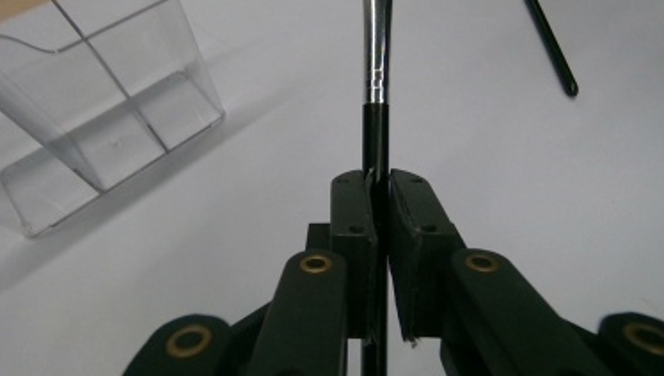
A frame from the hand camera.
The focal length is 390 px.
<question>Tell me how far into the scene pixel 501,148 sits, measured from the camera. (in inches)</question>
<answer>Approximately 9 in.</answer>
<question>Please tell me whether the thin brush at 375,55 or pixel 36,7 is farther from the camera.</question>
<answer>Pixel 36,7 is the farther one.</answer>
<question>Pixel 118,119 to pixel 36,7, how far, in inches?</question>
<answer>The distance is about 8 in.</answer>
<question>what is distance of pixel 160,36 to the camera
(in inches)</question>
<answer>The camera is 7 in from pixel 160,36.</answer>
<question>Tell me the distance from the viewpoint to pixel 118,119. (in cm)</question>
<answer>Depth: 19 cm.</answer>
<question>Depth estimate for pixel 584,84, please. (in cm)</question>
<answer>Roughly 25 cm.</answer>
